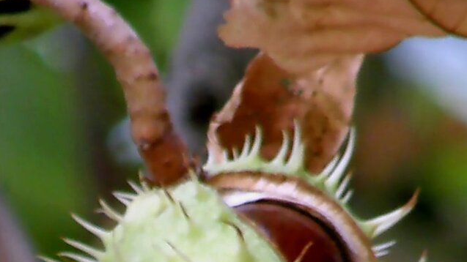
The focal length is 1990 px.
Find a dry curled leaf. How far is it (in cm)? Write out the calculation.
Location: (289, 108)
Opposite edges: (210, 126), (354, 94)
Span in the image = sqrt((354 - 210)^2 + (126 - 94)^2) = 148 px
Real span: about 2.1 cm
Depth = focal length * real span / span in the image = 1990 * 2.1 / 148 = 28.2 cm
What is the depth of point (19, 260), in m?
0.353
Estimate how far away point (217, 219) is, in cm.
24.8
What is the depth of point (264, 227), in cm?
25.6
